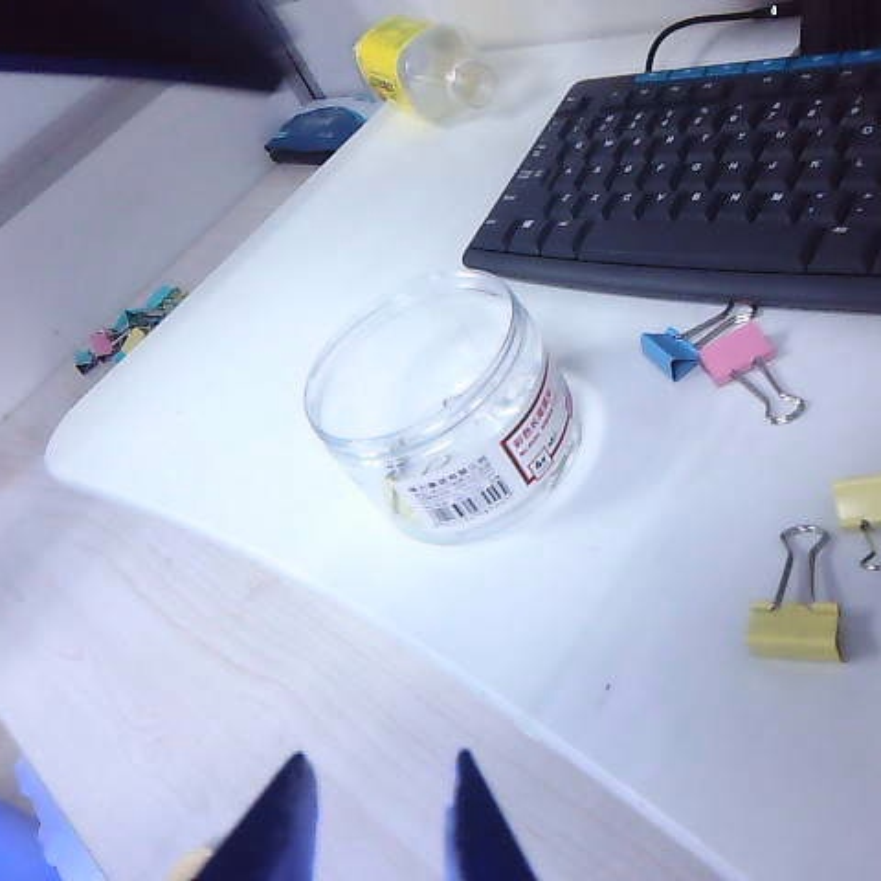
Q1. If the keyboard located at column 856, row 182 is the target, which direction of camera turn would correct the aim, right or left?
A1. right

Q2. Someone directly in front of the camera, looking back at it, wants to face the yellow binder clip located at column 799, row 632. Should they turn right or left?
A2. left

Q3. The yellow binder clip located at column 799, row 632 would end up on which side, right or left, if the picture were turned through 360°?
A3. right

